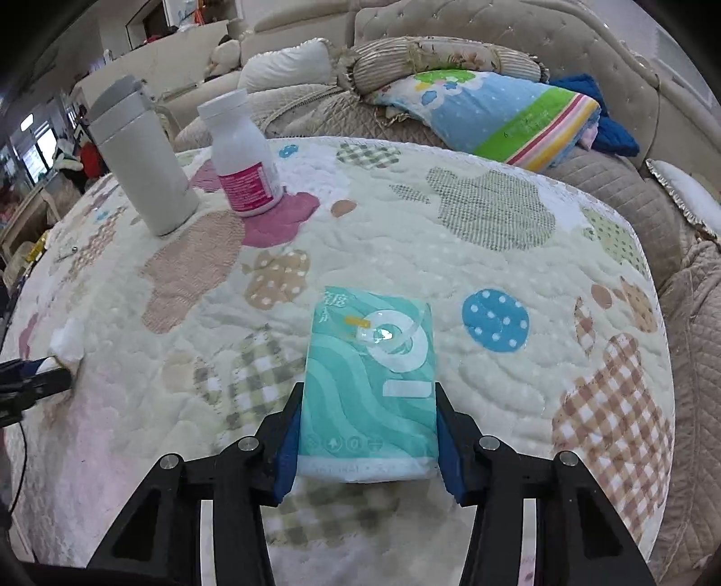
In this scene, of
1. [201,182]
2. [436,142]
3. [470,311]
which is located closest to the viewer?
[470,311]

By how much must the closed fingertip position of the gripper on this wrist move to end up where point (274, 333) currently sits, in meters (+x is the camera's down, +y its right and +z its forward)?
(-0.029, -0.049, 0.018)

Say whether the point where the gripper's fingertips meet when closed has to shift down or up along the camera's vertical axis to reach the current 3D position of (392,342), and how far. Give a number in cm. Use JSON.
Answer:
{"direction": "up", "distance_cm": 2.8}

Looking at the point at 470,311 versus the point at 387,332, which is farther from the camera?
the point at 470,311

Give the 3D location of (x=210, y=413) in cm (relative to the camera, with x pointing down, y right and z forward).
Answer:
(4.9, -8.0, 12.5)

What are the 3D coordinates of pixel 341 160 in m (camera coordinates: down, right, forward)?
(-0.159, -0.021, 0.244)

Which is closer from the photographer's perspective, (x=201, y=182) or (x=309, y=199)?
(x=309, y=199)

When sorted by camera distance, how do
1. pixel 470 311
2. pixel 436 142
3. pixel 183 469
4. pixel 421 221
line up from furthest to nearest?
pixel 436 142 → pixel 421 221 → pixel 470 311 → pixel 183 469

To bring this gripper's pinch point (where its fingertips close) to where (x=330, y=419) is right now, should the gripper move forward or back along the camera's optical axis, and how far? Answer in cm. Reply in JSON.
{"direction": "back", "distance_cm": 3.5}

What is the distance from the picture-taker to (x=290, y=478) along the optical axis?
0.253 feet

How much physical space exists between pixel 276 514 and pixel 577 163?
857 millimetres

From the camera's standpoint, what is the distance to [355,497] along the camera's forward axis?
102mm

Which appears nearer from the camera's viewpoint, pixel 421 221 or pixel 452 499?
pixel 452 499

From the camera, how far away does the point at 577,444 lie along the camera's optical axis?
98 mm

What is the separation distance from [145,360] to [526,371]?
0.761 feet

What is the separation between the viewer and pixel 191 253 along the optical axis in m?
0.194

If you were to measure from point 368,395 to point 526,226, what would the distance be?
6.97 inches

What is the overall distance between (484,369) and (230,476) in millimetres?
118

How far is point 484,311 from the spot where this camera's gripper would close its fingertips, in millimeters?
80

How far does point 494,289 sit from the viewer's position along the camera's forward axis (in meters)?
0.151

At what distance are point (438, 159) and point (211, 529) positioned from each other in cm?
33.5

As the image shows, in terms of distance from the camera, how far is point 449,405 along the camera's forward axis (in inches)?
3.81

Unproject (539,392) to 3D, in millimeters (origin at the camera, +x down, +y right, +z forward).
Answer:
(36, 89, 116)

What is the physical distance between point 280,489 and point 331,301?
7.6 cm

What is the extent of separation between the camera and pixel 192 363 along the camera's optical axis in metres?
0.141

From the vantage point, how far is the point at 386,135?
2.085 feet

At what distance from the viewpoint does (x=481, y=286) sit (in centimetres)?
15.2
